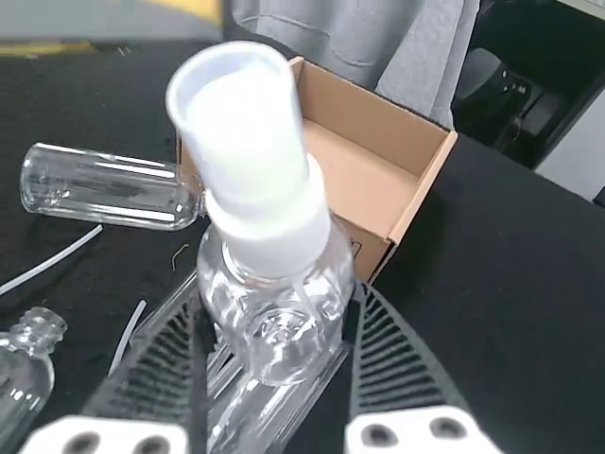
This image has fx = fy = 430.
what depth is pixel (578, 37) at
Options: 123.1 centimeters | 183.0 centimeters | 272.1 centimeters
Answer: 123.1 centimeters
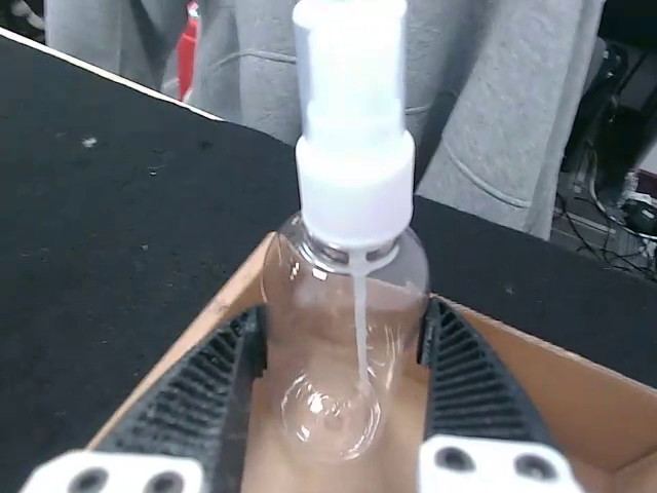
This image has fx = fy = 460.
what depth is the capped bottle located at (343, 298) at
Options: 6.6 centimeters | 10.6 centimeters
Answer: 10.6 centimeters
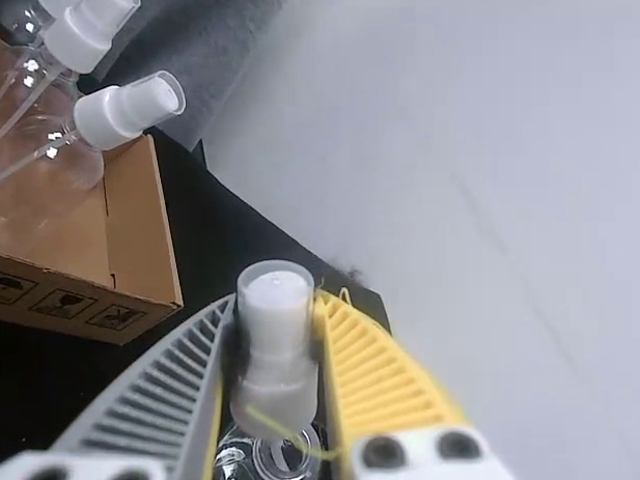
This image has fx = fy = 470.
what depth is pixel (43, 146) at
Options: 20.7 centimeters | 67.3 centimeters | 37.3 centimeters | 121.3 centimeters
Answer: 20.7 centimeters
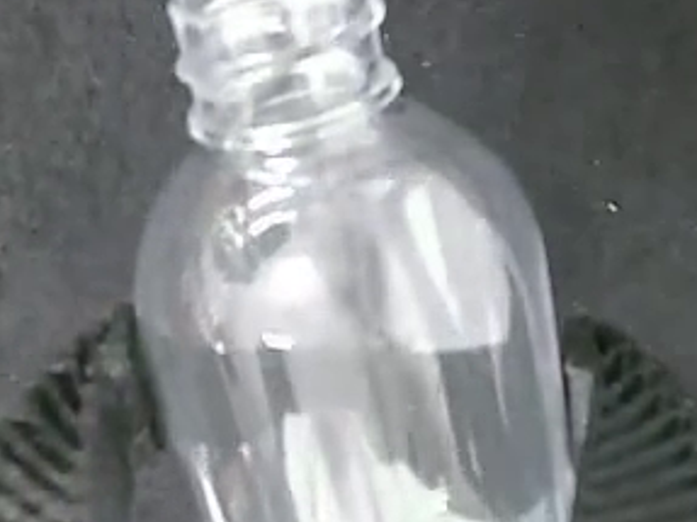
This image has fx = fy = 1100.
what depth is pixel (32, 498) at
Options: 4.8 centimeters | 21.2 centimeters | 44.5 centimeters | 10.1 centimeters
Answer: 10.1 centimeters
